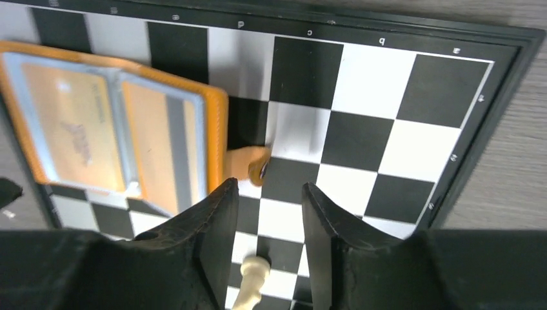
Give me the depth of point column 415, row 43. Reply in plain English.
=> Point column 415, row 43 sits 135 mm from the camera.
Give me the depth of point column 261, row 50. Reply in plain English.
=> Point column 261, row 50 sits 147 mm from the camera.
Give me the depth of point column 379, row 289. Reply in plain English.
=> Point column 379, row 289 sits 51 mm from the camera.
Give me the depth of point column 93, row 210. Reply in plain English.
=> Point column 93, row 210 sits 232 mm from the camera.
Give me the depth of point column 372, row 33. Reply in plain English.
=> Point column 372, row 33 sits 136 mm from the camera.
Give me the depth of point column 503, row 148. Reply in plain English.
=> Point column 503, row 148 sits 172 mm from the camera.
